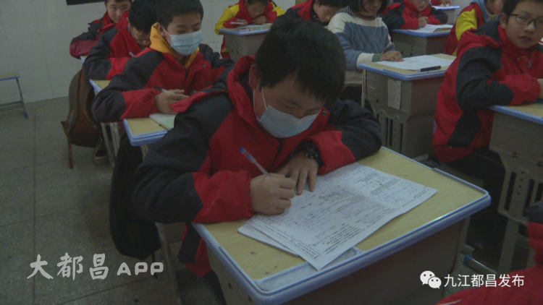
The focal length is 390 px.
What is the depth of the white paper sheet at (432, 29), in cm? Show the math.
Edge pixels: (407, 30), (449, 30)
Actual size ≈ 36.7 cm
Apparent size = 449 − 407 = 42 px
Distance from the camera = focal length × actual size / apparent size = 390 × 36.7 / 42 = 340.8 cm
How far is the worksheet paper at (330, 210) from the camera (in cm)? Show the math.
Edge pixels: (246, 225), (436, 191)
Actual size ≈ 40.4 cm
Apparent size = √((436 − 246)² + (225 − 191)²) = 193 px
Distance from the camera = focal length × actual size / apparent size = 390 × 40.4 / 193 = 81.6 cm
